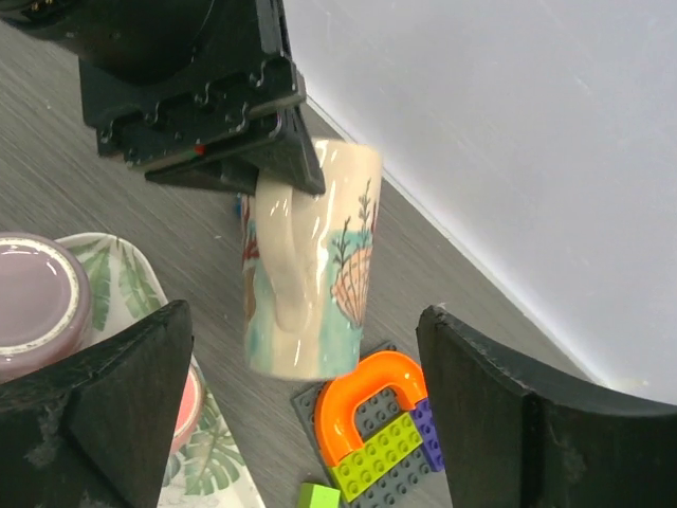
From the gripper's point of view, is the handle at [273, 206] more than 2 centimetres off center from its aim line?
(1) Yes
(2) No
(1)

Would the fingertips go beyond being level with the mug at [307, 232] if the gripper moved 4 centimetres the way it points?
(1) No
(2) Yes
(1)

Judging by the image, which way, down or up, should the handle go to reach the leaf-print tray at [207, 481]?
(1) up
(2) down
(2)

Please state whether the leaf-print tray at [207, 481] is down or up from the mug in the image frame.
(1) up
(2) down
(2)

If the robot picked up the handle and carried it to the leaf-print tray at [207, 481], would that object end up farther from the camera or closer to it than where it started?
(1) farther
(2) closer
(1)

Which way — left or right — should the gripper slide to line up with the leaf-print tray at [207, 481]?
(1) right
(2) left
(2)

